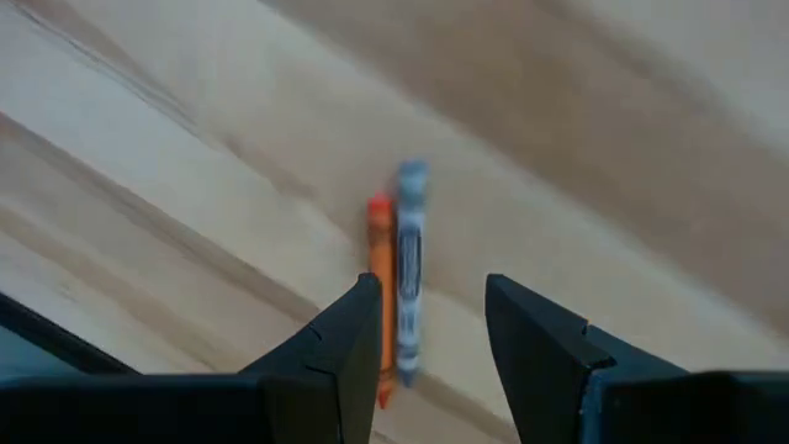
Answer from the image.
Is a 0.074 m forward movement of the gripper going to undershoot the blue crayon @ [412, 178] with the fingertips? nope
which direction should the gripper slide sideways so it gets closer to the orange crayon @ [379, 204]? left
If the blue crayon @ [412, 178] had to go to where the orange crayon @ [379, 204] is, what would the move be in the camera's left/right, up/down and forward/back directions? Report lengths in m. 0.011 m to the left; 0.008 m down; 0.005 m forward
